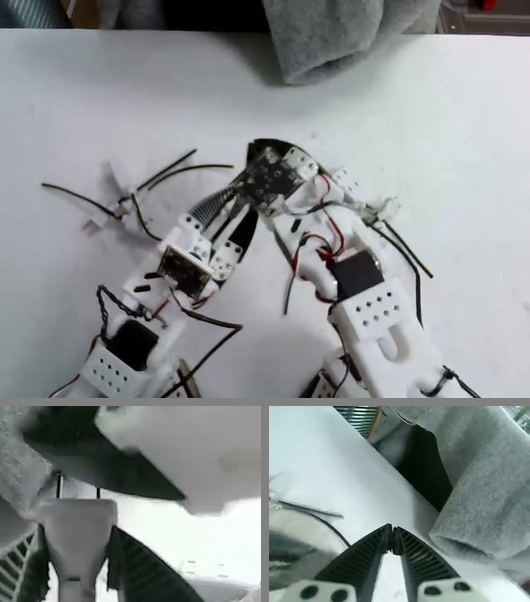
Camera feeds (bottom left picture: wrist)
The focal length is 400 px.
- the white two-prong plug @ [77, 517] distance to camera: 5 inches
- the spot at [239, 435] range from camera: 4 inches
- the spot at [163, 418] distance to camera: 4 inches
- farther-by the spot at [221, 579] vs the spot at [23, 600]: 8 inches
